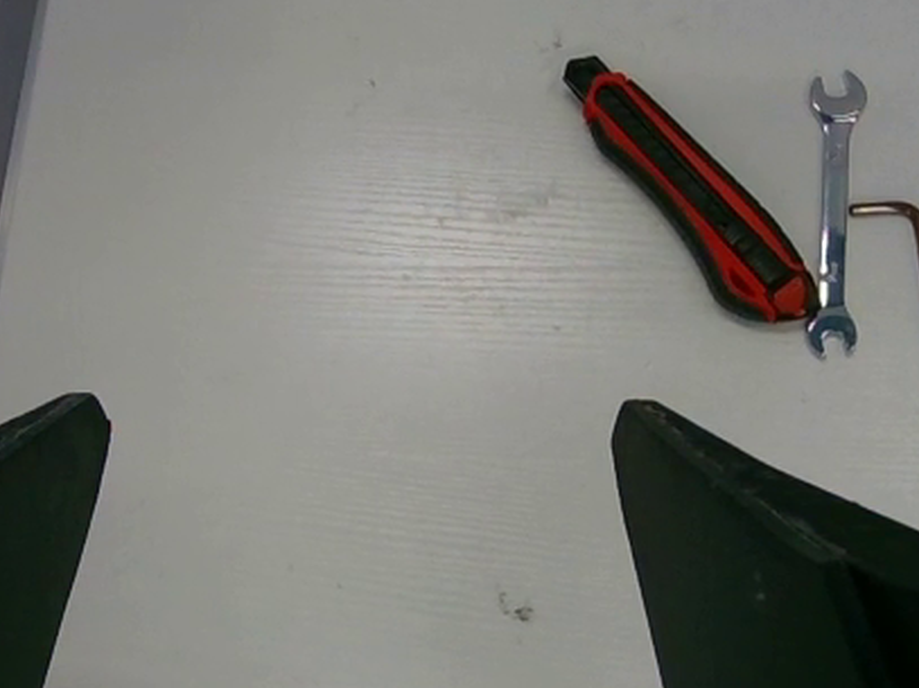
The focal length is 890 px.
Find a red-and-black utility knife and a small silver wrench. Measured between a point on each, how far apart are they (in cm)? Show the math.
Red-and-black utility knife: at (755, 274), depth ≈ 38.4 cm
Small silver wrench: at (836, 111), depth ≈ 40.9 cm
Gap in the image plane ≈ 9.1 cm
Depth gap = 40.9 − 38.4 = 2.5 cm
Total distance = √(gap in the image plane² + depth gap²) = √(9.1² + 2.5²) = 9.4 cm
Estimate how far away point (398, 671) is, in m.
0.395
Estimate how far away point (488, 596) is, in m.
0.395
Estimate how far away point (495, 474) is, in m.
0.405
